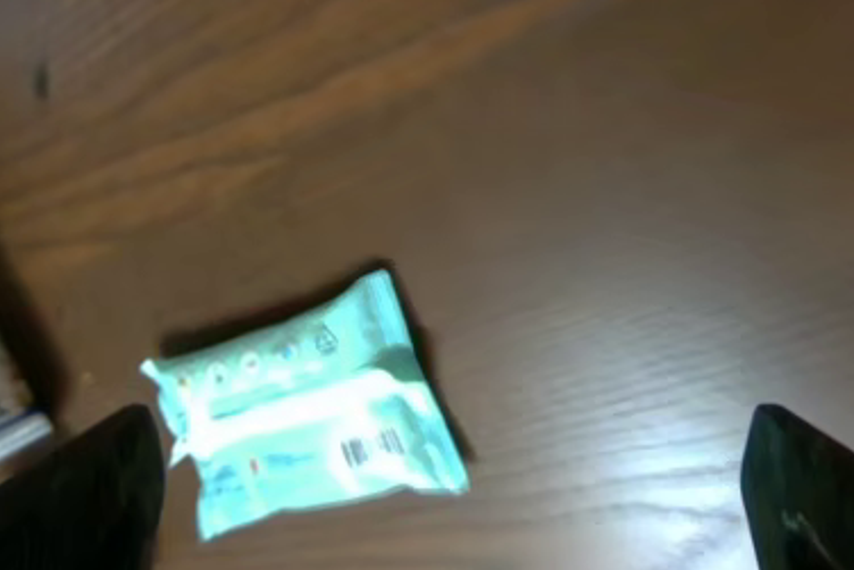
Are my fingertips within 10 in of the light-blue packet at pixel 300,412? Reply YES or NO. YES
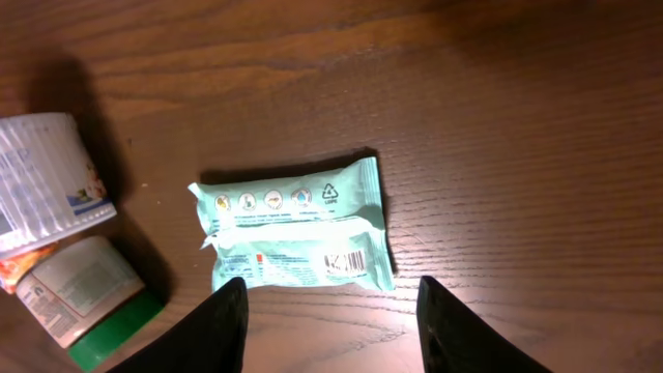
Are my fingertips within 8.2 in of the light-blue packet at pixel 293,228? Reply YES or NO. YES
